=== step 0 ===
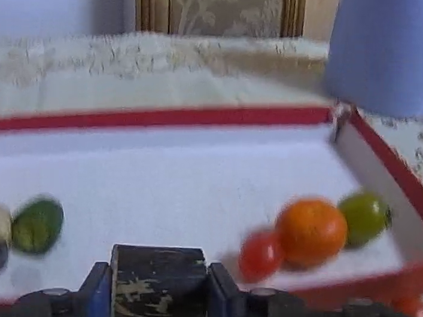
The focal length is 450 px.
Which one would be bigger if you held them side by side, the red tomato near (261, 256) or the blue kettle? the blue kettle
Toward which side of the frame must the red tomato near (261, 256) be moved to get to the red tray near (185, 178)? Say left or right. left
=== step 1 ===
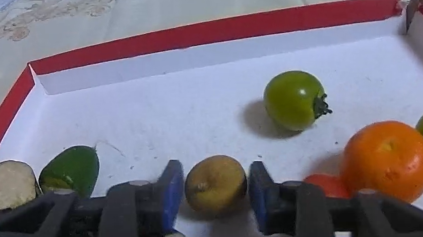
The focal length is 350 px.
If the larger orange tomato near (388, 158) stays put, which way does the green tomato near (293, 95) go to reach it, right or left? right
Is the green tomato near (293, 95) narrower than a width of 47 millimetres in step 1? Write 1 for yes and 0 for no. 1
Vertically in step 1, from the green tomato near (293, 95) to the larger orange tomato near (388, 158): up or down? down
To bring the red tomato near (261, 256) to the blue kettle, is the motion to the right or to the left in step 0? right
